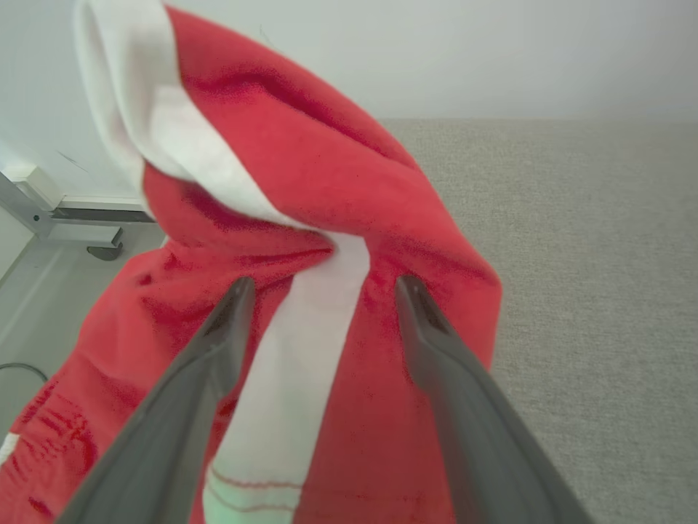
the spot at pixel x=558, y=79 or the spot at pixel x=15, y=314 nearer to camera
The spot at pixel x=558, y=79 sits closer.

what depth is the spot at pixel x=173, y=432 at
6.0 centimetres or so.

depth from camera for the spot at pixel x=573, y=255
The camera is 23.3 centimetres from the spot at pixel x=573, y=255.

Which is closer to where the photo was taken from, the spot at pixel x=339, y=27 or the spot at pixel x=659, y=227?
It looks like the spot at pixel x=659, y=227 is nearer.

